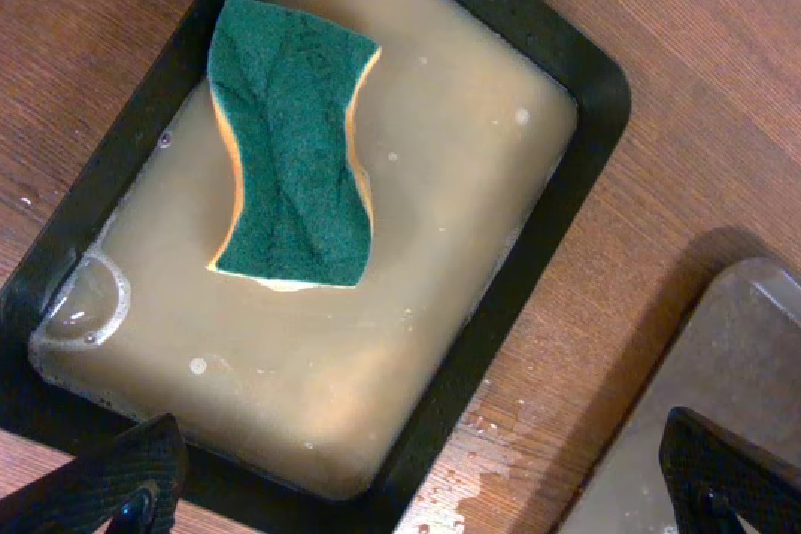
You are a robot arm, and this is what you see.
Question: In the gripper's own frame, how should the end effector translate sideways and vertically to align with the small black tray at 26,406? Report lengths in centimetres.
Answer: In gripper coordinates, pointing the fingers straight at the small black tray at 26,406 calls for a shift of 16.1 cm left and 6.4 cm down.

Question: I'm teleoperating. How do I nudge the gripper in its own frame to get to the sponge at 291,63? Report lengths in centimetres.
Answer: In the gripper's frame, the offset from the fingertips to the sponge at 291,63 is 5.5 cm left, 6.0 cm up and 14.6 cm forward.

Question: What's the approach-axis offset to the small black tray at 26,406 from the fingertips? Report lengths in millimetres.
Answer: 78 mm in the pointing direction.

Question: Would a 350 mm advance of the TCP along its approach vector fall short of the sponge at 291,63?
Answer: No

